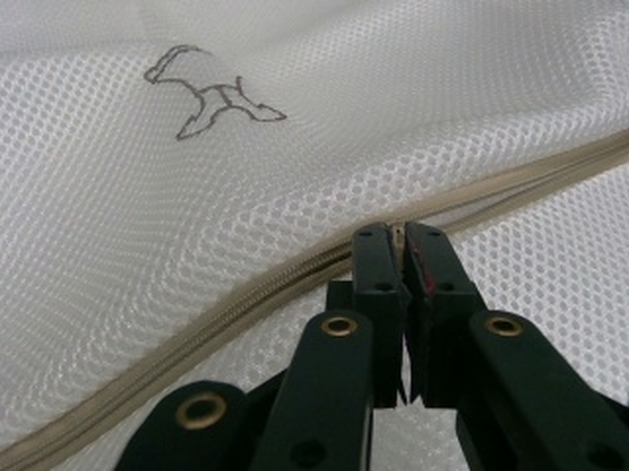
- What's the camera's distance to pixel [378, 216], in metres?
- I'd say 0.117 metres.
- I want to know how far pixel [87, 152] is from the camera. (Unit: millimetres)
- I'd estimate 215 millimetres.
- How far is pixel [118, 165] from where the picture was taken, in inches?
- Around 8.3 inches.
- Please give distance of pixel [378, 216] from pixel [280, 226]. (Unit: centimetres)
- approx 2.8 centimetres
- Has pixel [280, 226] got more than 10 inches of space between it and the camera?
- No
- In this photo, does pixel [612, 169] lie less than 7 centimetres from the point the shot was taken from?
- No
